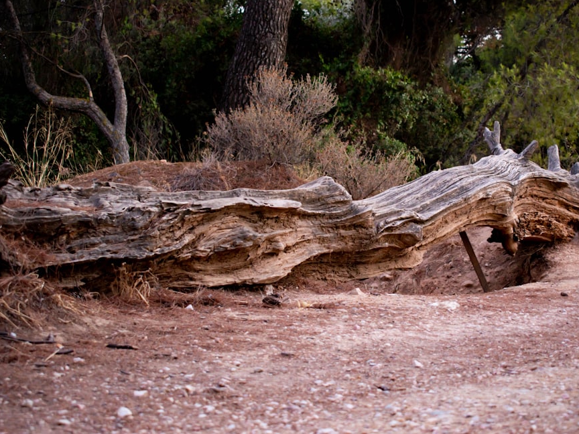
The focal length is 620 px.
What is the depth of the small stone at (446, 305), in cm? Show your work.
Edges: (429, 305), (459, 306)
True span ≈ 25.1 cm
Span in pixels = √((459 − 429)² + (306 − 305)²) = 30 px
Distance = focal length × true span ÷ span in pixels = 620 × 25.1 ÷ 30 = 518.7 cm
